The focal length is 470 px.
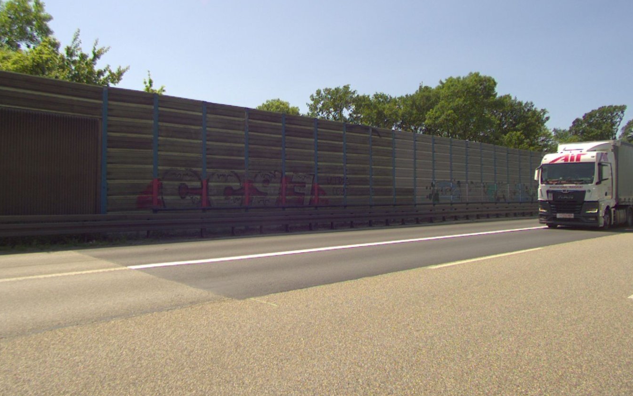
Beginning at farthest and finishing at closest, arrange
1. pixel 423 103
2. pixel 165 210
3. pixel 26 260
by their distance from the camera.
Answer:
pixel 423 103
pixel 165 210
pixel 26 260

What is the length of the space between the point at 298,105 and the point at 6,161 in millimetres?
62150

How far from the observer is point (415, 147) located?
1078 inches

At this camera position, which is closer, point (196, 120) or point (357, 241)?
point (357, 241)

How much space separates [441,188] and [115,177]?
20222mm

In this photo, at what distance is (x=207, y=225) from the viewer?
1566cm

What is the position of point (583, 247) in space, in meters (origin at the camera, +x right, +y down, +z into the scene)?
(7.44, 1.33, 14.17)

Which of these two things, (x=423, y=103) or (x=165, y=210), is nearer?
(x=165, y=210)

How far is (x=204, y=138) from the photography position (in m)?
17.3

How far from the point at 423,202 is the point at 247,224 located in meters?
13.7

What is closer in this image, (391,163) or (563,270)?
(563,270)

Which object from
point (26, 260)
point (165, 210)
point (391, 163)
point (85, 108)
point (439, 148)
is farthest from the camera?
point (439, 148)

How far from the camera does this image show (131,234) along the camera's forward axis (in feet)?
48.8

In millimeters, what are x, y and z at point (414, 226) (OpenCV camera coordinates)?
(4449, 1274, 22358)

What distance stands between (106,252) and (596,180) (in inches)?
802

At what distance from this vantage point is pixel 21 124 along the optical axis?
12754 mm

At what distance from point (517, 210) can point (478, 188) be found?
2.98 m

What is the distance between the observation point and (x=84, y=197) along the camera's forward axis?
553 inches

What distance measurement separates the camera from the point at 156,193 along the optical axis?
15.9 meters

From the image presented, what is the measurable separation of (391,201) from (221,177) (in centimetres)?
1093

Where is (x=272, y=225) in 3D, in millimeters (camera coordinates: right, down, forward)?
(-1881, 1103, 19652)

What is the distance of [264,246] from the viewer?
12.8 m

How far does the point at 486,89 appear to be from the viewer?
7605 centimetres
